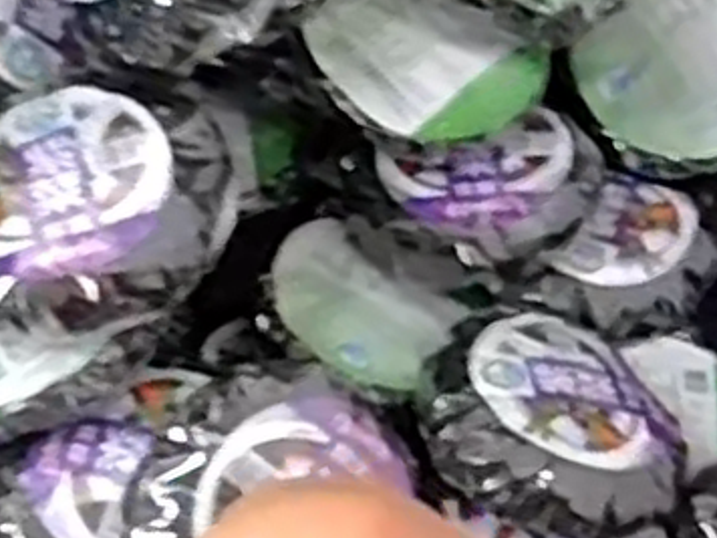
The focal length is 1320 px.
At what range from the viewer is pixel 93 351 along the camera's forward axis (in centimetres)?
70.0

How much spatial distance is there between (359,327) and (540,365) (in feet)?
0.387

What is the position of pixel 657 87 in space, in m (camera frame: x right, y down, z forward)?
(0.199, -0.121, 0.870)

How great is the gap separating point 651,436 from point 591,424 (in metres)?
0.037

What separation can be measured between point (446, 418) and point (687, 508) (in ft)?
0.485

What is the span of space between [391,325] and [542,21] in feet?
0.666

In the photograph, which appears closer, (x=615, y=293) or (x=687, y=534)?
(x=687, y=534)

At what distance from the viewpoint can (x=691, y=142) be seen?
2.854 ft

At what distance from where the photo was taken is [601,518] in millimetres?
693

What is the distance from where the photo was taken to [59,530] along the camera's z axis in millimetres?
692

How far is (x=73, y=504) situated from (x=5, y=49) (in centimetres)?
26.8

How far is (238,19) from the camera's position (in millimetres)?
704

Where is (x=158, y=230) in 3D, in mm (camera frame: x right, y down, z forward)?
(-103, -20, 693)

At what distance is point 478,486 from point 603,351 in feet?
0.427

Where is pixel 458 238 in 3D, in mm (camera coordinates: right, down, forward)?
(60, -18, 796)

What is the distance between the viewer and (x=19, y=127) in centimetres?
72.9

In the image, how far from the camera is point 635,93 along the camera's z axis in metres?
0.869

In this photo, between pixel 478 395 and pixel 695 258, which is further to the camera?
pixel 695 258

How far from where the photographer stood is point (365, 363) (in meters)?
0.783

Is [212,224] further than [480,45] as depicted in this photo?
No

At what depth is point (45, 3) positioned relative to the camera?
79.4 centimetres
